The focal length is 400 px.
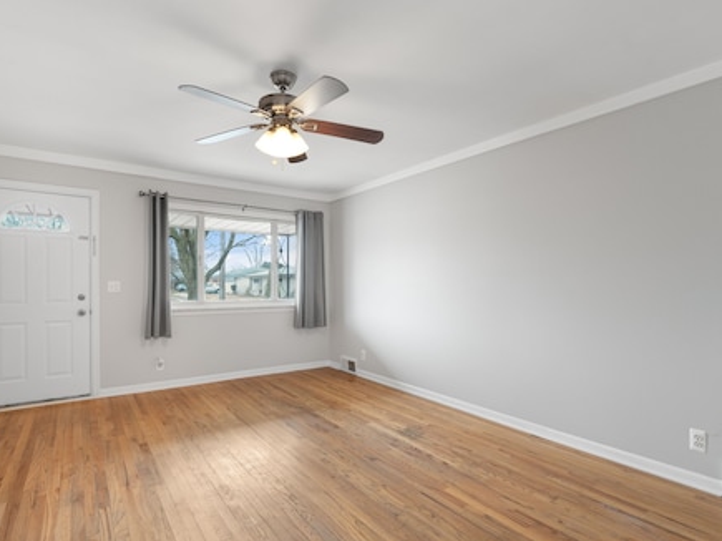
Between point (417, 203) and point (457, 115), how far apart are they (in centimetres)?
137

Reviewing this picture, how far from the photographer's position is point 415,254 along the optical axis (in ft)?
14.8

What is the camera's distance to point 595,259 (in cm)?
311

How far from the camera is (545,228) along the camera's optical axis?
341 centimetres

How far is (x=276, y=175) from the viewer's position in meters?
4.66

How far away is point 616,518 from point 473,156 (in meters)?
2.97

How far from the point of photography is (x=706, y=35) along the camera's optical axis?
2332 mm

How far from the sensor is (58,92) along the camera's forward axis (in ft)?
8.30

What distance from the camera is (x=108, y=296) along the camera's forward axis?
13.1 ft

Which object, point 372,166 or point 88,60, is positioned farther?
point 372,166

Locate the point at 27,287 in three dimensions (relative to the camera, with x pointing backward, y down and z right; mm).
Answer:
(-3556, 173, -3265)

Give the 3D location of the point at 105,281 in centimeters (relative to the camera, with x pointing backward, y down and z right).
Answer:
(-398, 12, -275)

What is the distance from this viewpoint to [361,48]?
2.25 meters

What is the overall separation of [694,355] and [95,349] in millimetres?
4993

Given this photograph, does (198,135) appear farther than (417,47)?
Yes

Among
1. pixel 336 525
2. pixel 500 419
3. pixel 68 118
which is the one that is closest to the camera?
pixel 336 525

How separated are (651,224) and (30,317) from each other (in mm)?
5237

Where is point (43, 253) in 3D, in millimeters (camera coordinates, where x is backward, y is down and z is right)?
(-3657, -169, -3166)

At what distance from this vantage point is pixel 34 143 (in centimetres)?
344

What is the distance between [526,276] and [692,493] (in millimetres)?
1717

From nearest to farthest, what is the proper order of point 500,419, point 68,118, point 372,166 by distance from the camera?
point 68,118
point 500,419
point 372,166

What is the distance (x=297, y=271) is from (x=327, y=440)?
2735 millimetres
